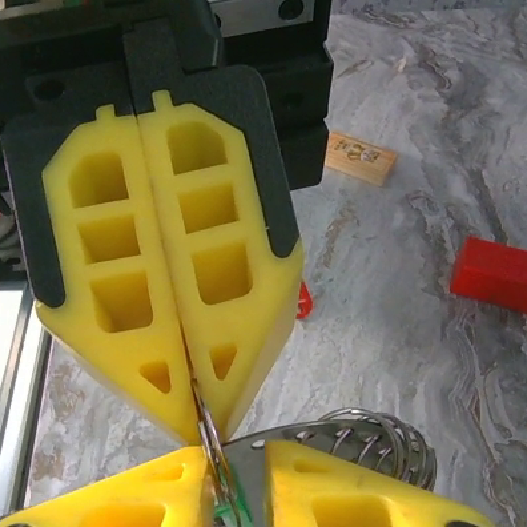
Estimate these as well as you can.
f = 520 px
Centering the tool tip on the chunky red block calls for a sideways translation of 0.178 m right.
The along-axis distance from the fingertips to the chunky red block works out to 0.225 m.
